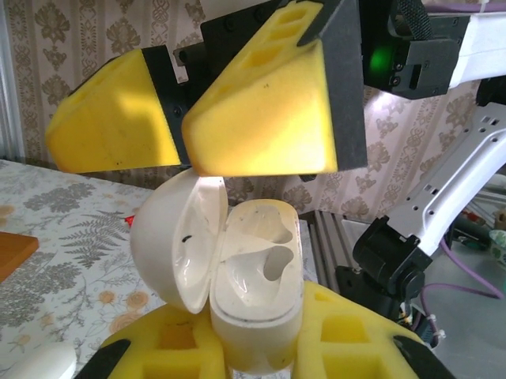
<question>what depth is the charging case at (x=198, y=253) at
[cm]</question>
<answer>Roughly 7.0cm</answer>
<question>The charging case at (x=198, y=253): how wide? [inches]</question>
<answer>Roughly 1.7in</answer>
